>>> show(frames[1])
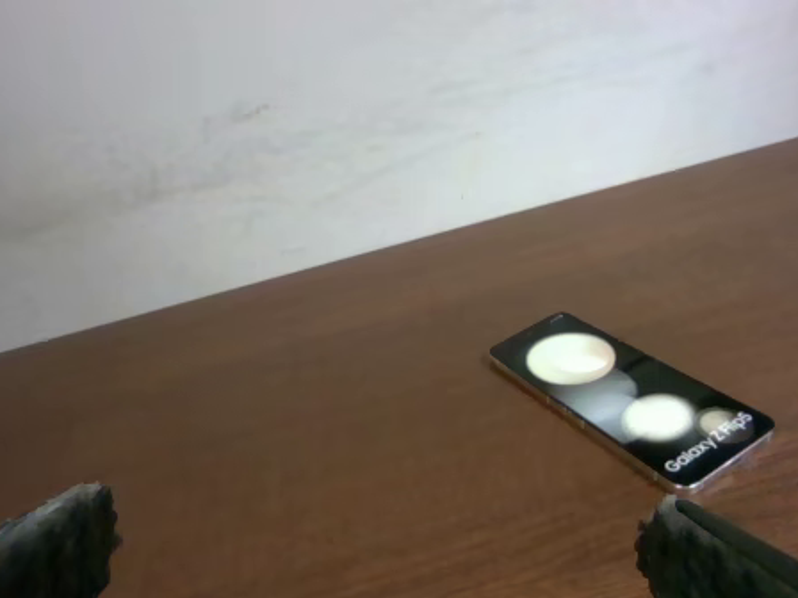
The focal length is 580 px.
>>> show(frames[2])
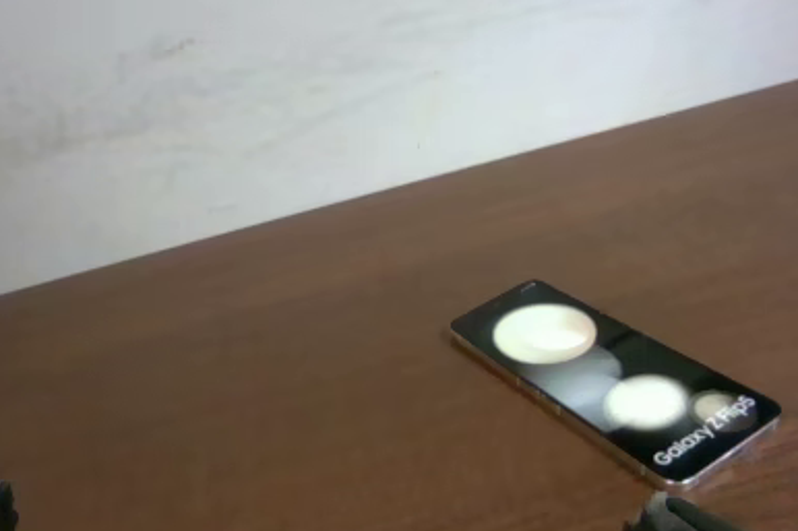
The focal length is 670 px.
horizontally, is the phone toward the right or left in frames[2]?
Right
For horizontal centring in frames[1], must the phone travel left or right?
Left
